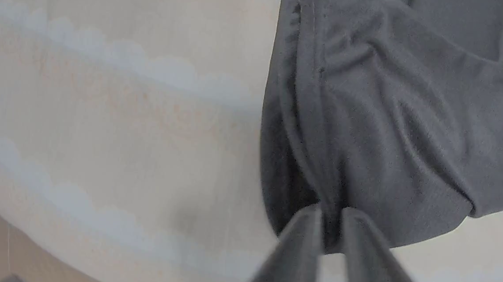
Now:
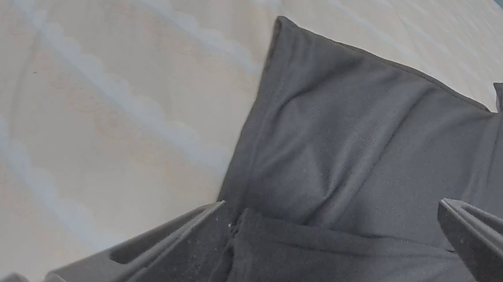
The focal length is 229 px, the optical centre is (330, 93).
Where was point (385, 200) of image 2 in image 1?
[434, 20]
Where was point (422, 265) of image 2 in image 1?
[483, 84]
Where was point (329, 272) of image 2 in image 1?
[400, 72]
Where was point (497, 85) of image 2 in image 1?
out of view
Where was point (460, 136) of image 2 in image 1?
out of view
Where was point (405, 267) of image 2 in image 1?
[468, 81]
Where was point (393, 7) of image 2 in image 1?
out of view
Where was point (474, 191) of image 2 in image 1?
out of view
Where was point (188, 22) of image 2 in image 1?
out of view
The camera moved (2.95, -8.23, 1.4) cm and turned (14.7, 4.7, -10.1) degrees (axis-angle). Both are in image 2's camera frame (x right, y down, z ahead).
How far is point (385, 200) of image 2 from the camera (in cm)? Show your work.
Same point in image 1: (434, 20)
Lens distortion: too large to triangulate
Estimated depth ≈ 16.5 cm
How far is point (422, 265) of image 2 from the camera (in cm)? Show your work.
Same point in image 1: (483, 84)
Lens distortion: too large to triangulate
Estimated depth ≈ 14.8 cm
